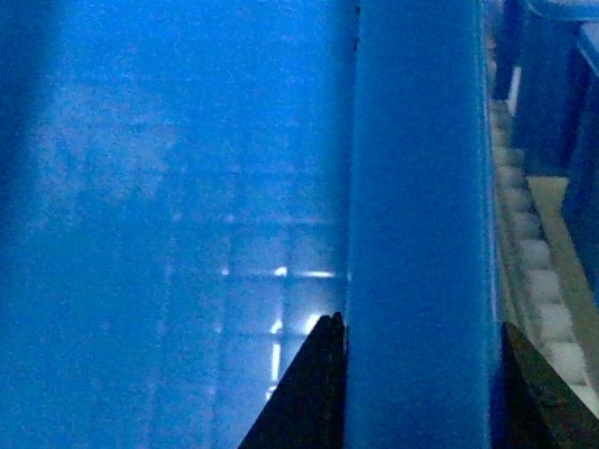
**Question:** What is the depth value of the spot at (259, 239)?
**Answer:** about 24.4cm

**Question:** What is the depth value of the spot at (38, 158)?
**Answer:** about 26.2cm

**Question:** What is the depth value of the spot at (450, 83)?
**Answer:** about 8.4cm

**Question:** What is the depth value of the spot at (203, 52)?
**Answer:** about 27.3cm

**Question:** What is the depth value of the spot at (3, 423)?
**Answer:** about 22.7cm

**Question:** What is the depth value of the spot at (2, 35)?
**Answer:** about 28.0cm

